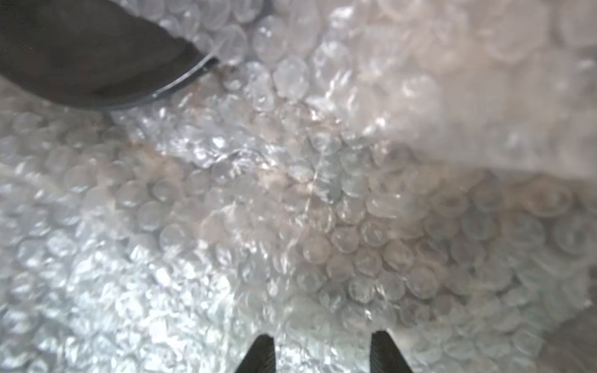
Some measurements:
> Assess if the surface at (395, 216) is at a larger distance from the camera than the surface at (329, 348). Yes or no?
no
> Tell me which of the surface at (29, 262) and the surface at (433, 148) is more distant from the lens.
the surface at (29, 262)
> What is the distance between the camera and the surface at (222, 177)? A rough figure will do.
11 cm
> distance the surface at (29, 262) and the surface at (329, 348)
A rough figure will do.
16 cm
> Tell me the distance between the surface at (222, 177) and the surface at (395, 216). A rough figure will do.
6 cm
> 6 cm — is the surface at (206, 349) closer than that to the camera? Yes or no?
no
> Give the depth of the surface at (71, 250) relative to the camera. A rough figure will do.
15 cm
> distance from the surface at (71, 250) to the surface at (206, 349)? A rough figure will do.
8 cm
